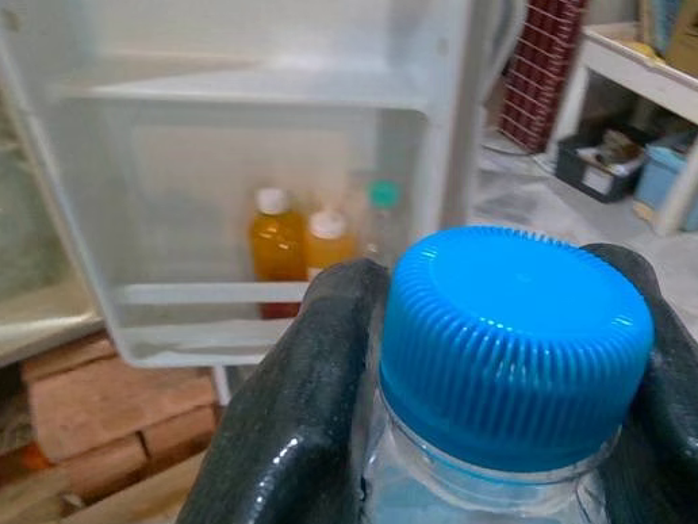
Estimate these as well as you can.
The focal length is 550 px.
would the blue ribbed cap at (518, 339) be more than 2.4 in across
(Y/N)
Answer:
N
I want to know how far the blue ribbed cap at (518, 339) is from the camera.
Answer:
That's 5.9 cm.
